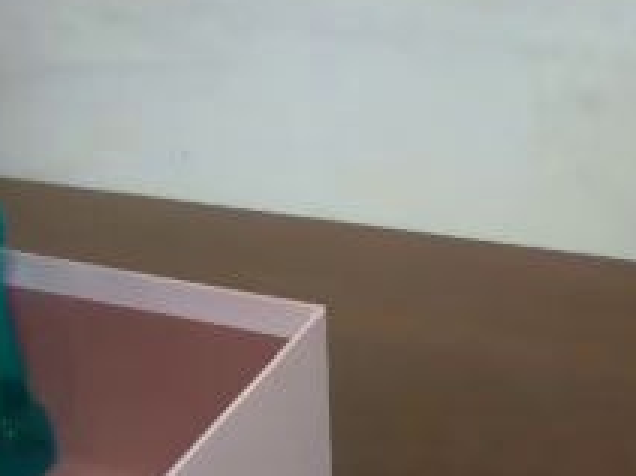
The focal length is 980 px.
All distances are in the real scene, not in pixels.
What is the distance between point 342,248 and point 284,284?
0.06 metres

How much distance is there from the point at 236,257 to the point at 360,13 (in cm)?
16.4

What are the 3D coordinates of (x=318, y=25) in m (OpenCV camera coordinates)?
(0.004, -0.128, 0.625)

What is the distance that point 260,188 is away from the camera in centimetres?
68.0

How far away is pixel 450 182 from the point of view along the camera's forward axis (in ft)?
2.06

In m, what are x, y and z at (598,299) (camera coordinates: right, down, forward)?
(0.163, 0.035, 0.552)

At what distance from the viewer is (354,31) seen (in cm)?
61.8

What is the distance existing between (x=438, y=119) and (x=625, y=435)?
259mm

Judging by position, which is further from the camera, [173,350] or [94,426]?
[94,426]

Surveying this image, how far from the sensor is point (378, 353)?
0.50 metres

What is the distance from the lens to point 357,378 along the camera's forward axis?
18.89 inches

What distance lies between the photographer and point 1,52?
71.2cm

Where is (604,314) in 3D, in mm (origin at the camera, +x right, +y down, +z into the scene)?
(162, 43, 536)

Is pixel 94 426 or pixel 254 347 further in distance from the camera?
pixel 94 426

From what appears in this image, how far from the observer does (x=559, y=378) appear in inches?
18.66

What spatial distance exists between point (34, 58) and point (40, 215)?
0.10 meters

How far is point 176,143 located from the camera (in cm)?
69.1

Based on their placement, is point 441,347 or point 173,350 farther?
point 441,347

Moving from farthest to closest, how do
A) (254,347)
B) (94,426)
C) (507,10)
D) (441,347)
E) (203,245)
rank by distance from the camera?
(203,245) → (507,10) → (441,347) → (94,426) → (254,347)

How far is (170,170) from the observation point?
699mm

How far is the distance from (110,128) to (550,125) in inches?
11.66

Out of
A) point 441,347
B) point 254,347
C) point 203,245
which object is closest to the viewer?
point 254,347

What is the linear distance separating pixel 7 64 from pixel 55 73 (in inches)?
1.35
